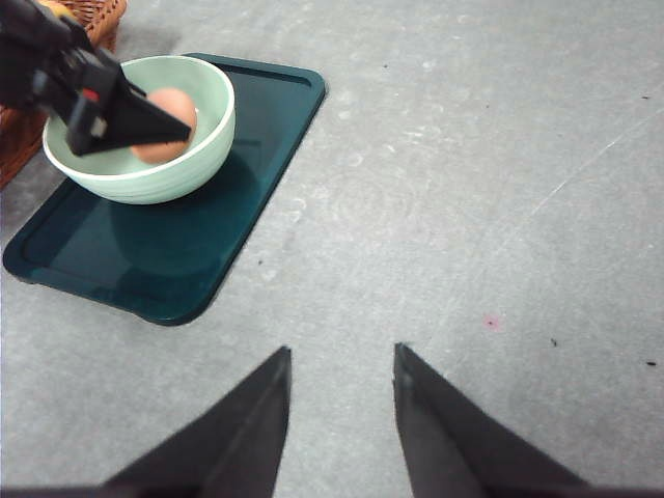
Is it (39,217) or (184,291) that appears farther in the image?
(39,217)

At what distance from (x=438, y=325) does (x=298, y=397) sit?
0.314 feet

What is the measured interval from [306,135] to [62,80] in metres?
0.185

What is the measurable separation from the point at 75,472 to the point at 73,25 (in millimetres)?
252

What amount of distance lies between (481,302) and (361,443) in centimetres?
11.5

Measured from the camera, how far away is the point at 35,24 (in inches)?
9.52

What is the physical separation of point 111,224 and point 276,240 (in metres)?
0.125

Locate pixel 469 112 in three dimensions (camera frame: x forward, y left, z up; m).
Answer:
(0.403, -0.110, 0.116)

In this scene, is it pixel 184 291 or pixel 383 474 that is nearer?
pixel 383 474

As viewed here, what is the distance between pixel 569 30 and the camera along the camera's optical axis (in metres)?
0.461

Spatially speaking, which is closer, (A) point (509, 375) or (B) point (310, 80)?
(A) point (509, 375)

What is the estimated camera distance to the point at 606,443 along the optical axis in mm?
247

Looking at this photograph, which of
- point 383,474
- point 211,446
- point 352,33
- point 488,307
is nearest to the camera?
point 211,446

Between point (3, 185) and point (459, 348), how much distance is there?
1.238 feet

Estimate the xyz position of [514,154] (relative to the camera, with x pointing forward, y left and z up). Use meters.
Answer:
(0.371, -0.136, 0.074)

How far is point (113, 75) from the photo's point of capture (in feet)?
0.886

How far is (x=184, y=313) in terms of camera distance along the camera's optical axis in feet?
0.982

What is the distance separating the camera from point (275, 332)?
0.972ft

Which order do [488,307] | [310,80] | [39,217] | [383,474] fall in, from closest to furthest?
[383,474]
[488,307]
[39,217]
[310,80]

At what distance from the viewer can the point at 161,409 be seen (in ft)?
0.897

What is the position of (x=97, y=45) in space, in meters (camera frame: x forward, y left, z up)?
(0.412, 0.213, 0.177)

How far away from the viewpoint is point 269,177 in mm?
364

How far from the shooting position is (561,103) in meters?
0.401
